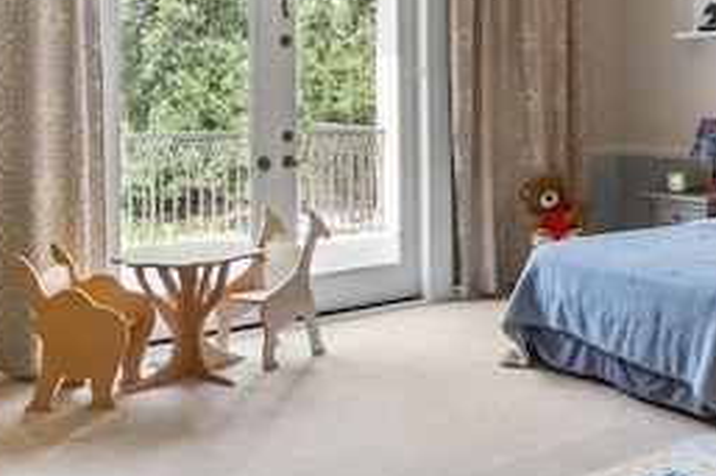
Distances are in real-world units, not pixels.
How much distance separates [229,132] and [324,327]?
1128mm

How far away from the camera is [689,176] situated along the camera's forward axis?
5339 mm

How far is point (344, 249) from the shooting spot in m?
5.42

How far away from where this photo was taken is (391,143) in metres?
5.44

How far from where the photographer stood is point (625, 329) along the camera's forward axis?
3.57m

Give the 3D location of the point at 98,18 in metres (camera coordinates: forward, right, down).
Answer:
(4.36, -1.13, -0.99)

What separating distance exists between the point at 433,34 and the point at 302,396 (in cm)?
238

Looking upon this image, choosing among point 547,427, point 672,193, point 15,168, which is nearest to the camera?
point 547,427

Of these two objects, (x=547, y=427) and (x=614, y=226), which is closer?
(x=547, y=427)

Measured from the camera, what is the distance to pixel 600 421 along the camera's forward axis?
3.43 m

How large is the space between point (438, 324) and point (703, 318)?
6.47ft

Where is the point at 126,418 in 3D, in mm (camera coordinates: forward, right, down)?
(3805, -832, 664)

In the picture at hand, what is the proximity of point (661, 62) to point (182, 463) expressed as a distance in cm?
388

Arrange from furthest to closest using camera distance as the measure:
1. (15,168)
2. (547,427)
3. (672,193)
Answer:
(672,193) > (15,168) > (547,427)

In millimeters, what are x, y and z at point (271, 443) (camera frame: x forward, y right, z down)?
(3443, -276, 709)

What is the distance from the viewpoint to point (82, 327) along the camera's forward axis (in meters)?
3.82

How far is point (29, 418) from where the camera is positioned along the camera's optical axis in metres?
3.86

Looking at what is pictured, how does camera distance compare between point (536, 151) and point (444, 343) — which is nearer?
point (444, 343)

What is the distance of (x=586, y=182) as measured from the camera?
230 inches

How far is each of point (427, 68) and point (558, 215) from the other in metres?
1.19

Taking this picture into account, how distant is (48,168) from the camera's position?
4.28 metres

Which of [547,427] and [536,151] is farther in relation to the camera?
[536,151]

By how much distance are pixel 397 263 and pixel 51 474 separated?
2624 mm
